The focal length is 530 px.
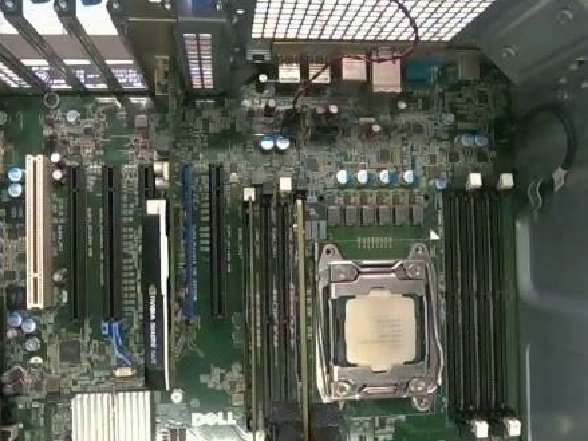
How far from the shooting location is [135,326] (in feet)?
0.993

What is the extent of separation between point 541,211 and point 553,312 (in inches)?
2.35

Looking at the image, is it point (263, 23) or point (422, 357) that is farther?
point (422, 357)

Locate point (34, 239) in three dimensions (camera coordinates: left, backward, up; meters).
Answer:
(0.144, -0.287, -0.010)

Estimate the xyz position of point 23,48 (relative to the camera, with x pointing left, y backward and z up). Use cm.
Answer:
(12.4, -23.7, 7.9)

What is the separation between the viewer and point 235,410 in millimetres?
312

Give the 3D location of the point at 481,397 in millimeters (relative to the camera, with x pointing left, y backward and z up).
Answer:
(-115, -329, -109)

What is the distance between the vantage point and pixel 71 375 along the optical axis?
0.300 meters

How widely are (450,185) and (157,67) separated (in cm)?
18.9

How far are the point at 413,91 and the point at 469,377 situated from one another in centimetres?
18.0

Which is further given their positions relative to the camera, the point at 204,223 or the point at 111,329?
the point at 204,223

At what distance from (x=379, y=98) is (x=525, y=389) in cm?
20.0

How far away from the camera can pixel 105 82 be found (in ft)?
0.954

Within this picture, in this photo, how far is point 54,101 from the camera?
305 mm

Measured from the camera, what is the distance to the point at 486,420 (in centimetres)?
31.9

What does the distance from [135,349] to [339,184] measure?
15.5 cm

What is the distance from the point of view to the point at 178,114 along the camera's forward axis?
0.278 metres

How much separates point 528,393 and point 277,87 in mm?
242

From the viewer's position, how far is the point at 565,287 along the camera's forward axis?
0.297m

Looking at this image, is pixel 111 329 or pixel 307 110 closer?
pixel 111 329

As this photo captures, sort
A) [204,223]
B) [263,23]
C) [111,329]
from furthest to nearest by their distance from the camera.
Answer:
1. [204,223]
2. [111,329]
3. [263,23]

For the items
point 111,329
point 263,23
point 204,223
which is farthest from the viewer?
point 204,223

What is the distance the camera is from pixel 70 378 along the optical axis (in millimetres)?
300
